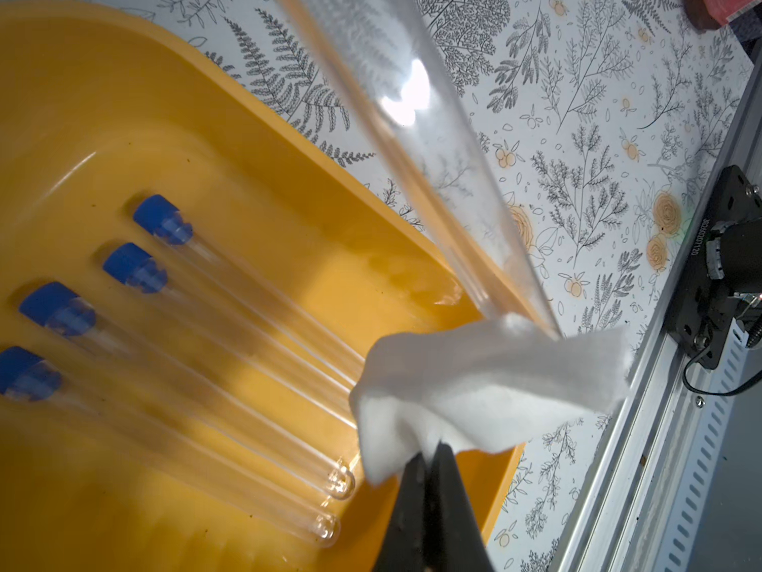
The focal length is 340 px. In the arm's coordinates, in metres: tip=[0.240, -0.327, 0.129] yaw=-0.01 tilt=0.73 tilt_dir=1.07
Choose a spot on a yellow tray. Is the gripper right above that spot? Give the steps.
Yellow tray: at (91, 95)
Going straight down, the gripper lands at: (352, 393)
Offset right in the picture ~ -0.113 m
Offset up in the picture ~ 0.118 m
Picture right, in the arm's axes = (cos(yaw), sin(yaw)) = (cos(-0.01), sin(-0.01)) = (1.000, -0.010)
Picture up, in the arm's axes = (-sin(yaw), cos(yaw)) = (0.010, 1.000)
Move = offset right * picture right + offset up * picture up = -0.113 * (1.000, -0.010) + 0.118 * (0.010, 1.000) = (-0.112, 0.119) m
New position = tip + move = (0.240, -0.327) + (-0.112, 0.119) = (0.128, -0.208) m
Length of the move = sqrt((-0.112)**2 + 0.119**2) = 0.163 m
Lined up (within 0.02 m)? 0.163 >= 0.02, so no
